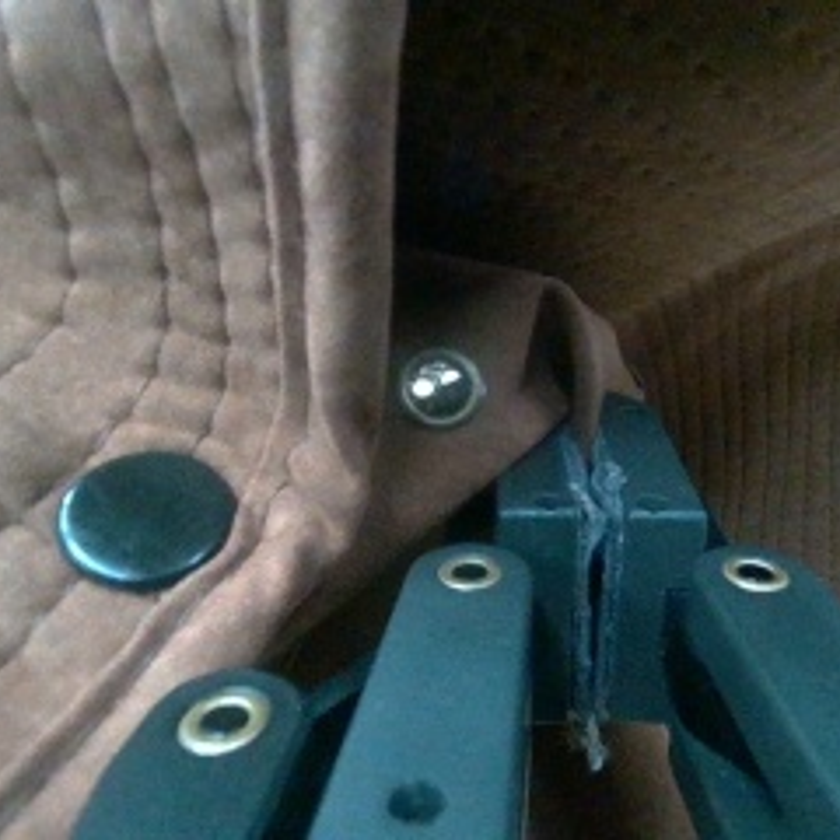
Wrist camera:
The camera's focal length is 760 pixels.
Which is further into the scene, the black button @ (145, 516) or the hat @ (15, 316)?
The hat.
What's the minimum gripper opening that fits around the metal snap @ (439, 386) in cm?
1.0cm.
The metal snap @ (439, 386) — depth in cm?
9.2cm.
